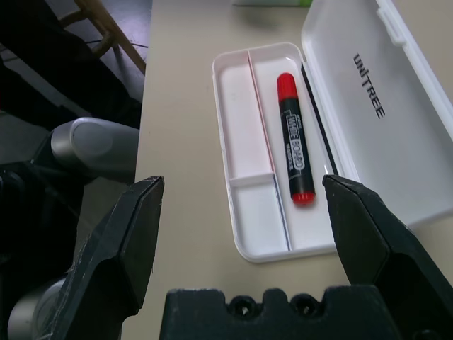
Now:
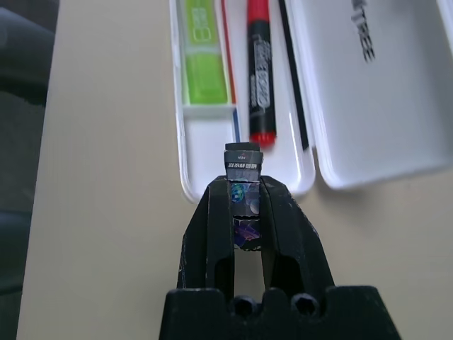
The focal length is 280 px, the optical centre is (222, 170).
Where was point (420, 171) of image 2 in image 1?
[443, 213]
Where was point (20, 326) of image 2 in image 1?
out of view
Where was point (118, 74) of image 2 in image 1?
[182, 160]
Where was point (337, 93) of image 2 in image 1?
[363, 147]
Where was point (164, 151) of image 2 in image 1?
[220, 216]
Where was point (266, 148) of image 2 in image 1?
[306, 206]
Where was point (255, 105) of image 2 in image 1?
[293, 168]
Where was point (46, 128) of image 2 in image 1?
hidden
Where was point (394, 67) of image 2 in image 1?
[401, 121]
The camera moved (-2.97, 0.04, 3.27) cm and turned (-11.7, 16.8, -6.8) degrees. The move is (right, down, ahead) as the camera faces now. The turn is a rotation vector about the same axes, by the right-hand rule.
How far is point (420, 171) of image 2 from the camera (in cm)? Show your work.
Match in image 1: (443, 213)
Lens distortion: too large to triangulate
Depth ≈ 12.9 cm
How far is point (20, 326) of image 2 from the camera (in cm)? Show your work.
Match in image 1: out of view, so can't triangulate
Depth ≈ 14.3 cm
